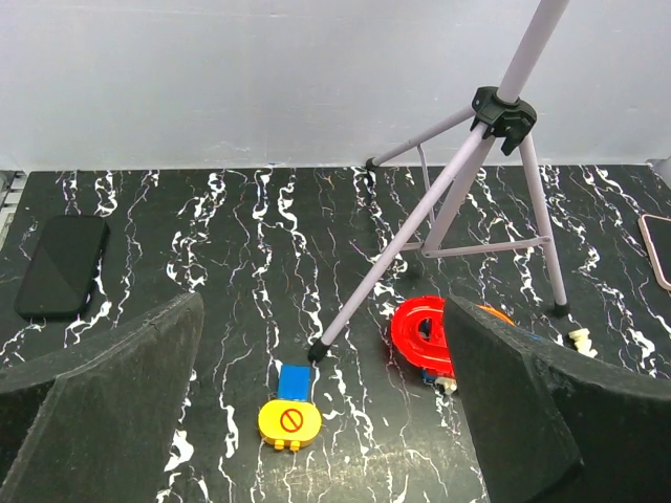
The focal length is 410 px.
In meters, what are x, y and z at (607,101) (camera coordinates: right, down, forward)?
(0.464, -0.255, 0.672)

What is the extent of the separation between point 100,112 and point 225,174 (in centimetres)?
19.0

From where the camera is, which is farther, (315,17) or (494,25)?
(494,25)

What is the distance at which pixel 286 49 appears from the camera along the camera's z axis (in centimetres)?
52.7

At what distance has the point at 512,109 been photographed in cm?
36.5

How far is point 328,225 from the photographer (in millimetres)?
613

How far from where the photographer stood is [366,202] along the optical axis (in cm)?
64.8

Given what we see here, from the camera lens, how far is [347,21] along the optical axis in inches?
20.06

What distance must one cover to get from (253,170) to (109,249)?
24.5cm

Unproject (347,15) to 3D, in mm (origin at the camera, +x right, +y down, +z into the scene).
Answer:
(24, -297, 504)

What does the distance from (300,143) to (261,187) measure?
0.093 metres

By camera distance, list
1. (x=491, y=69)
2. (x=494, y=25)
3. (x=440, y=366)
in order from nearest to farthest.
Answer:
(x=440, y=366)
(x=494, y=25)
(x=491, y=69)

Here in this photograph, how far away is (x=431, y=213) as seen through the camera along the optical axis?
0.581m

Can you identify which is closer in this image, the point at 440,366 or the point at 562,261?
the point at 440,366

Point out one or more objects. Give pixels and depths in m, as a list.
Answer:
- black slab (62, 268): 0.509 m

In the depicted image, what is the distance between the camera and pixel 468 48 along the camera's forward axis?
1.846 feet

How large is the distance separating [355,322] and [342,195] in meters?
0.221

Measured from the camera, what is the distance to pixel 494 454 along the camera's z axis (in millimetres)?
106
